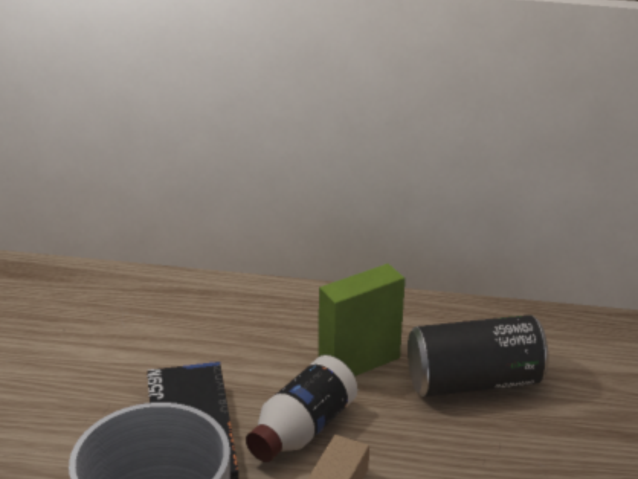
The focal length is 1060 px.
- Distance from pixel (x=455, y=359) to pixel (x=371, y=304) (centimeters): 9 cm
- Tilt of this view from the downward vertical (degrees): 57°
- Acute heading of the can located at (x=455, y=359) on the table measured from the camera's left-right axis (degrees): 9°
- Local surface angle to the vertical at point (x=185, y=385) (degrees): 90°
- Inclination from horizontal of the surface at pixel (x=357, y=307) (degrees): 90°
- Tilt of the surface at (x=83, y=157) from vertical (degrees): 0°
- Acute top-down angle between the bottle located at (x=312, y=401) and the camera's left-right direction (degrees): 53°
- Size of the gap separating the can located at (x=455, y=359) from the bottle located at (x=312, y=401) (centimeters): 6 cm
